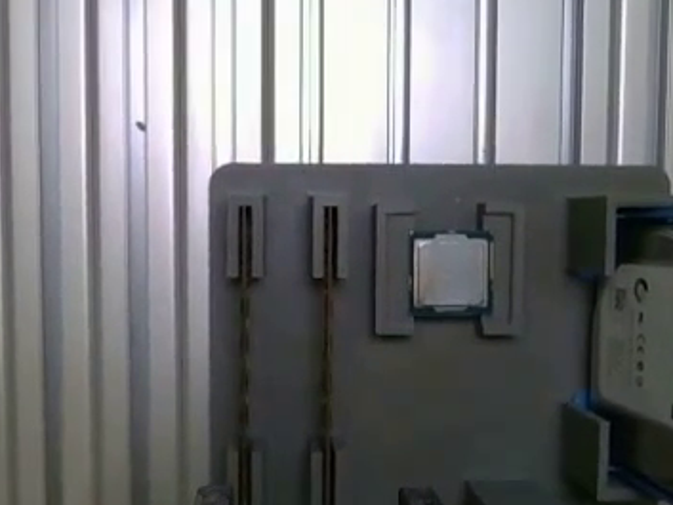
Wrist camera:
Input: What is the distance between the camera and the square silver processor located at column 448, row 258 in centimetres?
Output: 32.5cm
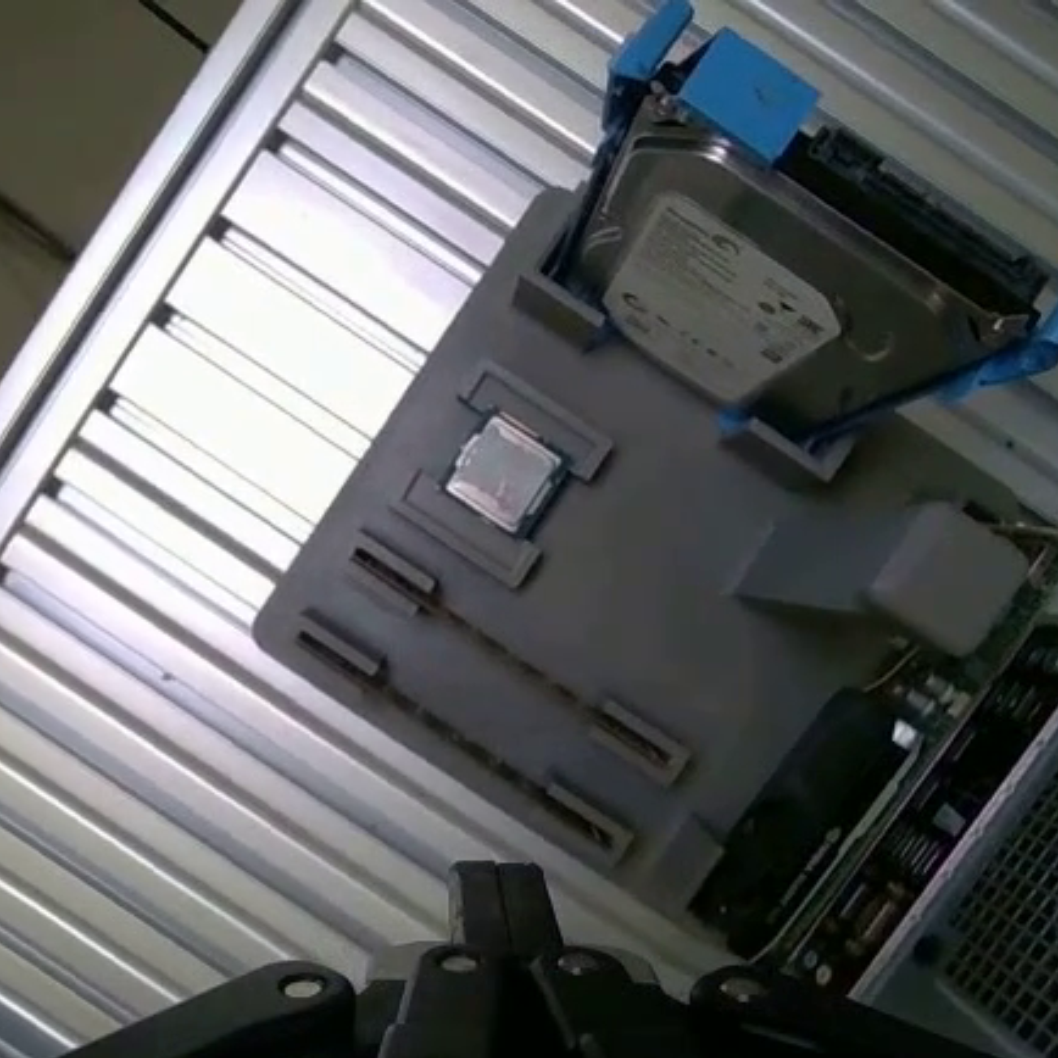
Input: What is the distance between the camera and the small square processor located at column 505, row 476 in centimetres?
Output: 34.9cm
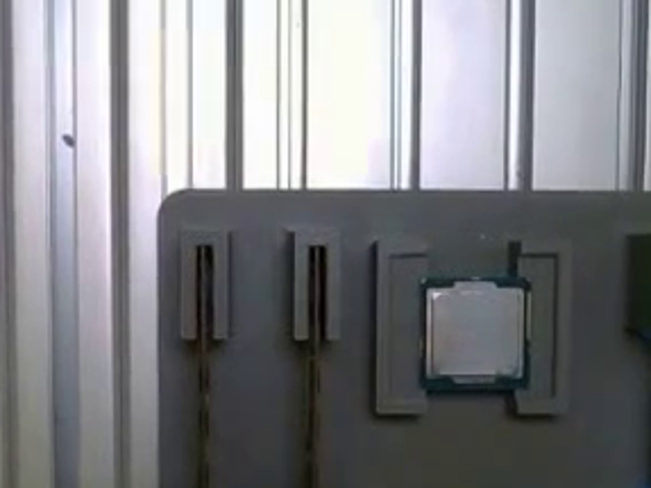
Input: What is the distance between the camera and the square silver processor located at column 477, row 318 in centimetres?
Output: 29.4cm
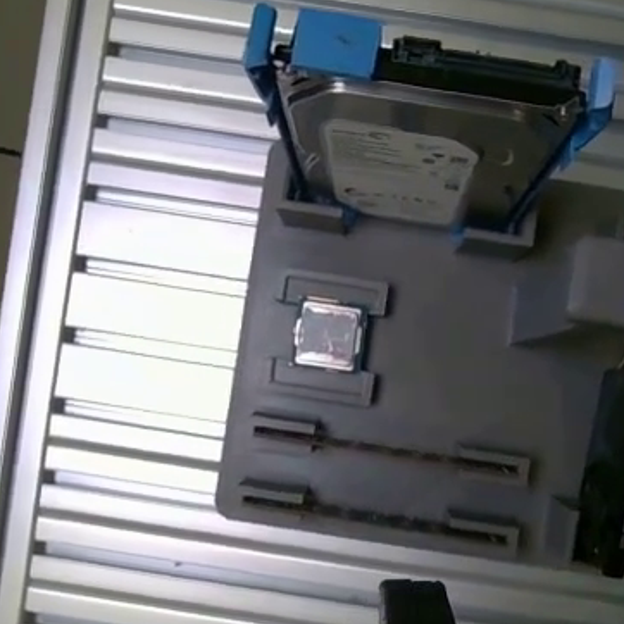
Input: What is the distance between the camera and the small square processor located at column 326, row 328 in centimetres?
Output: 35.3cm
